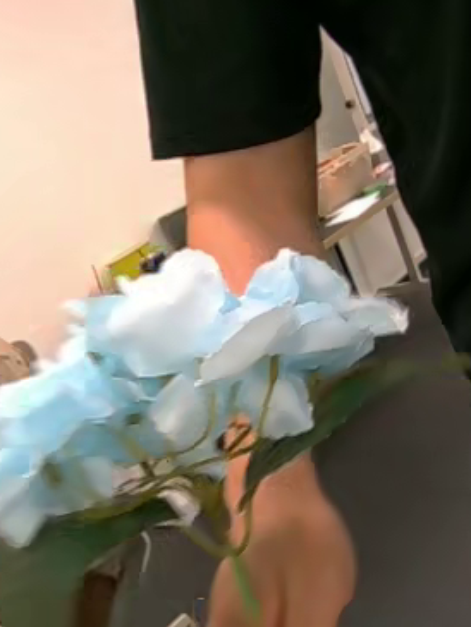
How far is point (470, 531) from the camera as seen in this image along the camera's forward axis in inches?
67.39

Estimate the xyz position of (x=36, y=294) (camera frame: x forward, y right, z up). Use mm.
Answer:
(2173, -640, 59)

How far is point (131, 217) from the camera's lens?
8.144 feet

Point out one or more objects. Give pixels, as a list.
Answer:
- blue flower (177, 363)

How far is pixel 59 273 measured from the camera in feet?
7.346

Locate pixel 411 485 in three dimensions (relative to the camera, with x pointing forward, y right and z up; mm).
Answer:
(2025, 534, -523)

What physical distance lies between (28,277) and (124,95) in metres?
0.830

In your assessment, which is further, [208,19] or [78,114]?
[78,114]

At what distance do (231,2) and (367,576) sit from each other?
5.347ft

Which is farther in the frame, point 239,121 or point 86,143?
point 86,143

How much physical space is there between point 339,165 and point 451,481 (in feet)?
4.070

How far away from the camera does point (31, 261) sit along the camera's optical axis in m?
2.184

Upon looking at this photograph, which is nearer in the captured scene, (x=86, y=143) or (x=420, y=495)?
(x=420, y=495)

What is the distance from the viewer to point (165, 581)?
2.116m

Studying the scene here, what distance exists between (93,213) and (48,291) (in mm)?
341

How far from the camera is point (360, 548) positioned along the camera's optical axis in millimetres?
1838

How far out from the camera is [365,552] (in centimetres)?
181.1

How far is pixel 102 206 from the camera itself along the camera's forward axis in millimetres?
2402
